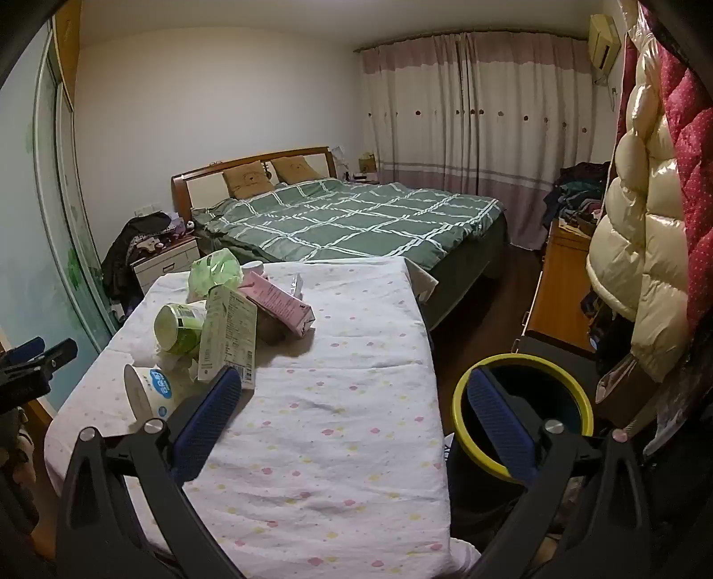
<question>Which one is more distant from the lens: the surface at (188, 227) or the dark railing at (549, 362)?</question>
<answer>no dark railing visible</answer>
<question>Point to a pink box.</question>
<answer>(281, 307)</answer>
